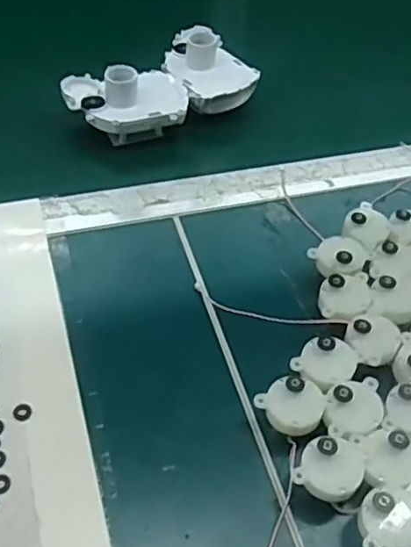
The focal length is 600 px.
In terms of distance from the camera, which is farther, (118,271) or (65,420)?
(118,271)

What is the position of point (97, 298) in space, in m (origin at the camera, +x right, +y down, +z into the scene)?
(-0.074, 0.017, 0.411)

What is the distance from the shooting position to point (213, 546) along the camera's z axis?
1.025 feet

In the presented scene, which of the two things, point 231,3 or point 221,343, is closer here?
point 221,343

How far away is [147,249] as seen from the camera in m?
0.445

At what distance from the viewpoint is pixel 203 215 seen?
474 mm

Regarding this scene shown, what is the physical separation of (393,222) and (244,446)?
19.9 cm

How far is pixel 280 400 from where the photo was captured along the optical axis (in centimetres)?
34.3

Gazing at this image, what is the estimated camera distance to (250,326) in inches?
15.89

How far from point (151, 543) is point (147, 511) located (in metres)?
0.017

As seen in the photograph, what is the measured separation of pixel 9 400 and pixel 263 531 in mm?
164

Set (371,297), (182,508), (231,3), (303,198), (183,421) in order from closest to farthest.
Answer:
(182,508), (183,421), (371,297), (303,198), (231,3)

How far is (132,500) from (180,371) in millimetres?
86

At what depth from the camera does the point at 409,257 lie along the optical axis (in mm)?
420

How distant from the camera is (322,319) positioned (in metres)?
0.387

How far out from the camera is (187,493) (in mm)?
330

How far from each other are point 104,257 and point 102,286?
28mm

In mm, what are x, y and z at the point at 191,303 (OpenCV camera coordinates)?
(-10, 21, 416)

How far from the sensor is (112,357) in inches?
15.04

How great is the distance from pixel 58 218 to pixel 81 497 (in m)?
0.217

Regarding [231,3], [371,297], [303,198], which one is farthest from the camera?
[231,3]

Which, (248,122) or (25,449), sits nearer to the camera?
(25,449)

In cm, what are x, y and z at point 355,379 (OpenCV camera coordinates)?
(8.7, 6.2, 35.6)
